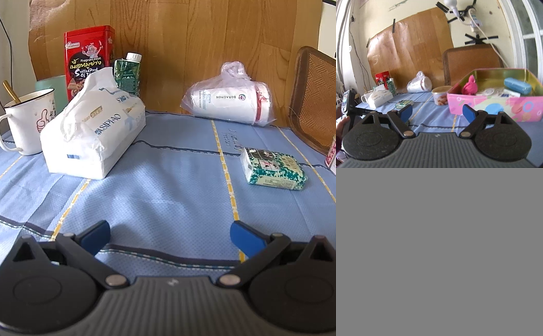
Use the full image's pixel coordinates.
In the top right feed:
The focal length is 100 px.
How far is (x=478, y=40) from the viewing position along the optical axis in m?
0.500

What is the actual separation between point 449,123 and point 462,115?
0.048 m

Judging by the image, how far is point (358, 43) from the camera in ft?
2.264

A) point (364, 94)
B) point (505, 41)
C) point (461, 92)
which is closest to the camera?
point (461, 92)

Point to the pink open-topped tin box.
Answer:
(495, 102)

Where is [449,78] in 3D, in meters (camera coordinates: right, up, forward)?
(0.076, 0.026, 0.566)

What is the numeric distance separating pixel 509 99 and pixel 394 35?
75.9 centimetres

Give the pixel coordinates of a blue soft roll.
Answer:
[517, 86]

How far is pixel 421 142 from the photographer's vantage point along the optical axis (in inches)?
1.85

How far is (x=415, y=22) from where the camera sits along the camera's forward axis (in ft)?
1.796

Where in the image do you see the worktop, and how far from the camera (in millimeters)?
(426,119), 280 millimeters

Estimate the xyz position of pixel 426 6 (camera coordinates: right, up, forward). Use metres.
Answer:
(-0.073, 0.518, 0.504)

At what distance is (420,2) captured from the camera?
499 mm

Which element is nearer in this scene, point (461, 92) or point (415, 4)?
point (461, 92)

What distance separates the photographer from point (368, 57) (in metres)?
0.705

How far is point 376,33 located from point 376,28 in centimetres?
4.5

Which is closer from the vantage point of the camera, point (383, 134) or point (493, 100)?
point (383, 134)

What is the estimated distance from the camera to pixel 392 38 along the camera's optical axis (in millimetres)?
619

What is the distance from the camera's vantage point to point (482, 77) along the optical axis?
1.535ft

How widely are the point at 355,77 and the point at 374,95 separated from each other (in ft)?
1.597
